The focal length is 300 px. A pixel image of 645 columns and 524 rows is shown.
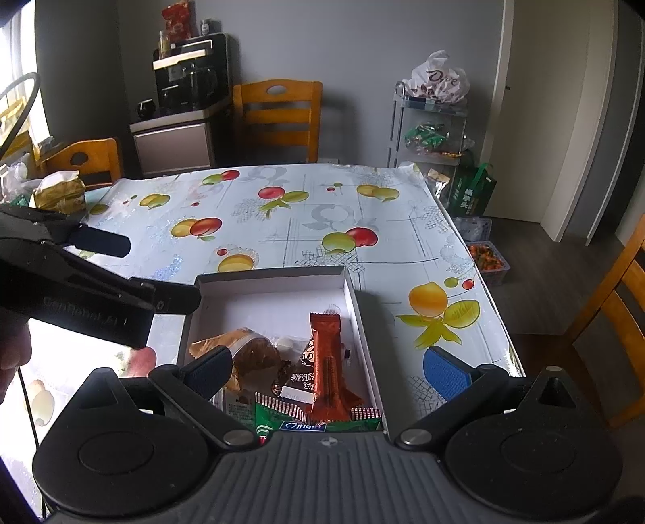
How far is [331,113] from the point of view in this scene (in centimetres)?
136.3

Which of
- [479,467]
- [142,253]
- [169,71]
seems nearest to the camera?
[479,467]

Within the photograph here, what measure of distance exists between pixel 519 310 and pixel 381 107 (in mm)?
1263

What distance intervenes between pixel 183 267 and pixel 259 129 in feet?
3.814

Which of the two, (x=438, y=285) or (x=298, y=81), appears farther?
(x=298, y=81)

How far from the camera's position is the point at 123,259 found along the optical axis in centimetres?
44.8

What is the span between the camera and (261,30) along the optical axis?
3.461 feet

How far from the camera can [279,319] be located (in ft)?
1.177

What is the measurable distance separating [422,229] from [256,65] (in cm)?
128.8

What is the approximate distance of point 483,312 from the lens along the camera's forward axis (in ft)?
1.095

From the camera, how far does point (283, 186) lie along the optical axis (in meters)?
0.621

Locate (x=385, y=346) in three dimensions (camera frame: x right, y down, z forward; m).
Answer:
(0.065, 0.081, 0.336)

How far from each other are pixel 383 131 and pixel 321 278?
1308mm

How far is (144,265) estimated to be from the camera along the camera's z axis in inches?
17.21

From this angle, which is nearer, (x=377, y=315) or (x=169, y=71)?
(x=377, y=315)

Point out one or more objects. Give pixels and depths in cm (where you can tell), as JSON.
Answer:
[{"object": "green packet", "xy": [296, 423], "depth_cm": 23.8}, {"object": "yellow bag", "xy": [61, 194]}, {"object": "wire rack", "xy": [431, 129]}, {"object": "orange-red bar", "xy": [327, 363], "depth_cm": 27.0}, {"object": "shallow grey box", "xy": [350, 299], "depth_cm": 35.2}]

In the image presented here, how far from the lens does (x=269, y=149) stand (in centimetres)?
139.9

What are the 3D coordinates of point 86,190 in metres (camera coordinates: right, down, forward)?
(-0.797, -0.281, 0.716)
